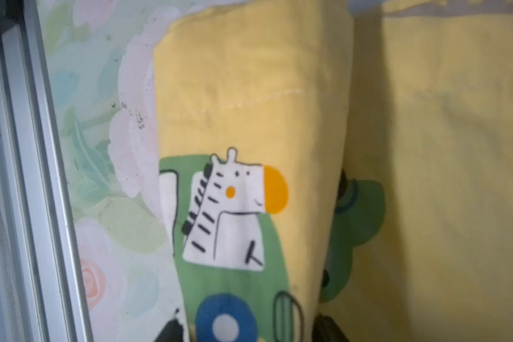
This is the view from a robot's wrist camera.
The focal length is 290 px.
What's the along-axis gap between the gripper tips and the pillowcase at [253, 79] (cm)? -> ~3.4 cm.
camera view, up or down, to get the fingers pointed at the pillowcase at [253, 79] -> Up.
Tell me the sideways offset of the pillowcase at [253, 79] relative to the end effector. Answer in cm. -> Right by 0.4 cm.
